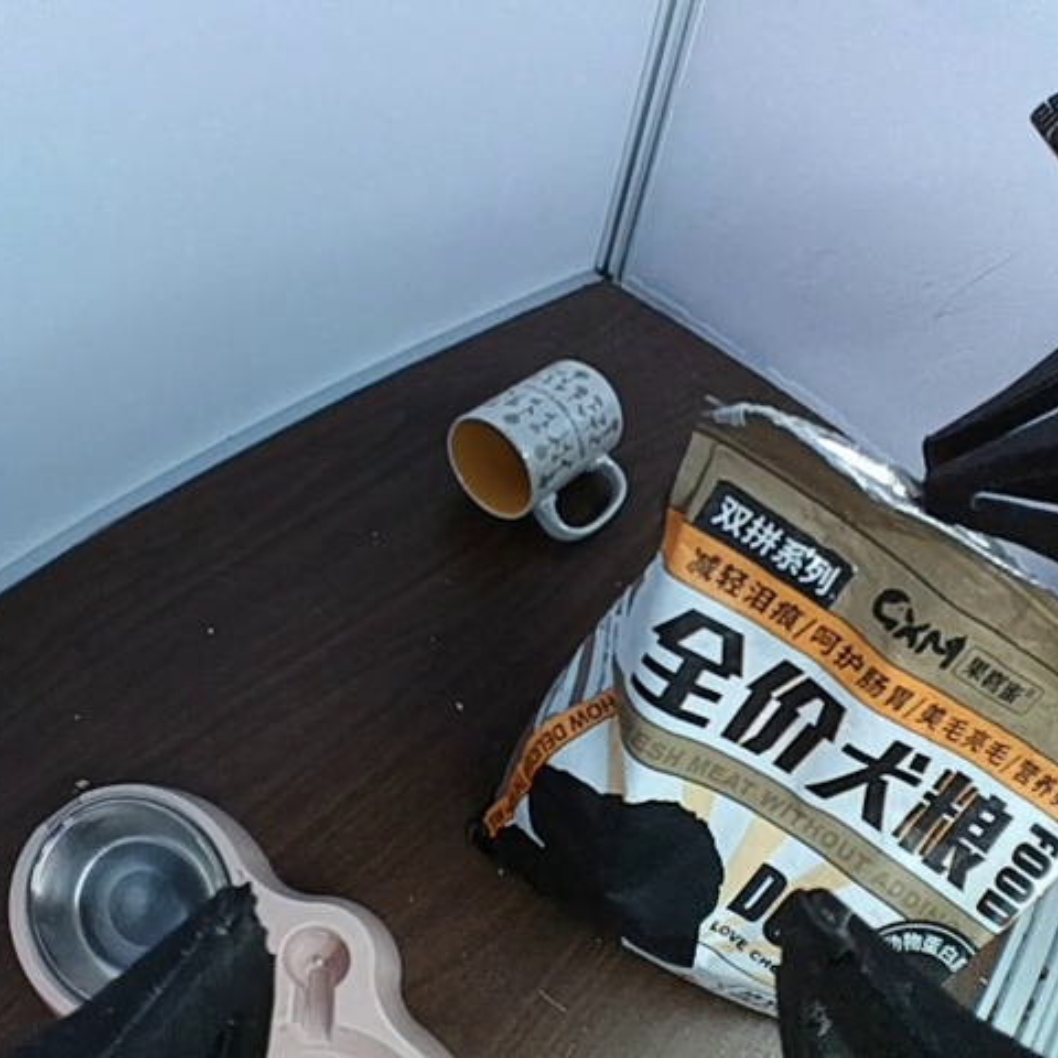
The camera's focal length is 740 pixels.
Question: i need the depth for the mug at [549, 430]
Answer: 53.5 cm

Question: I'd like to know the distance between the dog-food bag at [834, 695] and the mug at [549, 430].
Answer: 32.5 cm

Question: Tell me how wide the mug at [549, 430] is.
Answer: 13.4 cm

